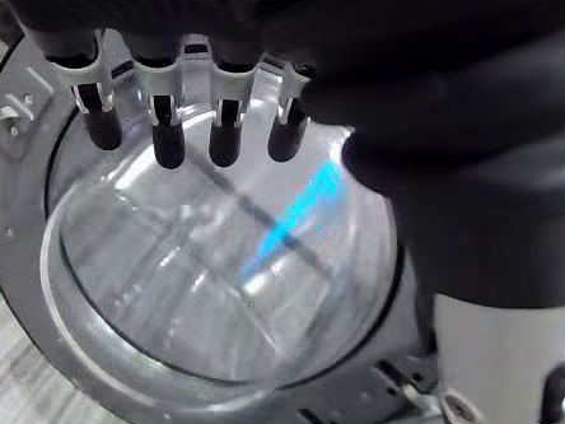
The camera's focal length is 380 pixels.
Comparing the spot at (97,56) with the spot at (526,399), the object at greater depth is the spot at (97,56).
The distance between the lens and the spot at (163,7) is seven centimetres.
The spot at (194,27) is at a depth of seven centimetres.
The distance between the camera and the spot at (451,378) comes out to eight centimetres.
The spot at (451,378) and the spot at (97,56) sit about thirteen centimetres from each other.
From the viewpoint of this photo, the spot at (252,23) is six centimetres away.
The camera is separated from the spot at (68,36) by nine centimetres.
